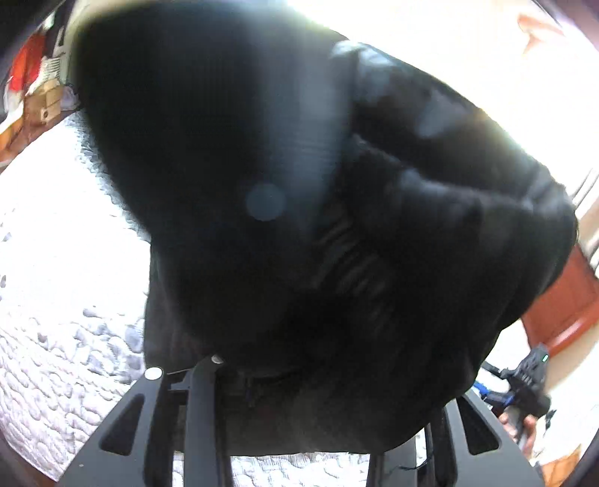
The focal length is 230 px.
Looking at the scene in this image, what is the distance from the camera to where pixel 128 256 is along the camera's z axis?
8.72 inches

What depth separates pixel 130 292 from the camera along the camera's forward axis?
19.7 centimetres

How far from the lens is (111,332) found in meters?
0.16

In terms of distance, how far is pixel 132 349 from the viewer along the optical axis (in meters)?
0.16

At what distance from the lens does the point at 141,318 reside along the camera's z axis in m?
0.19

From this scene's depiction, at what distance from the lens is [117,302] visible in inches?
7.18

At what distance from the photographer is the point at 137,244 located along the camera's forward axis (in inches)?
9.32
